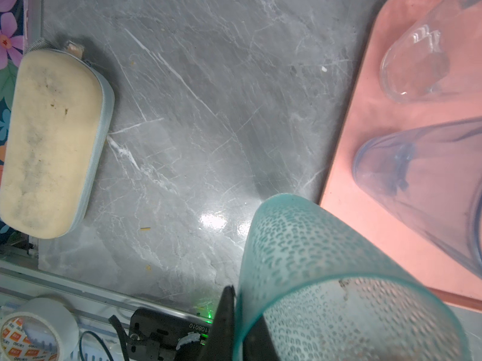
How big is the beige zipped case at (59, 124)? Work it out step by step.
Real size ~ 18.5 cm
Edges: (42, 239), (72, 46)
Apparent size = sqrt((72 - 42)**2 + (239 - 46)**2) = 195 px
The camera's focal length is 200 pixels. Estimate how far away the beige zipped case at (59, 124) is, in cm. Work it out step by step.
Distance from the camera = focal length * real size / apparent size = 200 * 18.5 / 195 = 19.0 cm
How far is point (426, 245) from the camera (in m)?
0.225
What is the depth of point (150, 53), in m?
0.212
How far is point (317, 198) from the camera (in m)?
0.227
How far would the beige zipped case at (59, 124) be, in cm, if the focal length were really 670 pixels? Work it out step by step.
Distance from the camera = focal length * real size / apparent size = 670 * 18.5 / 195 = 63.6 cm
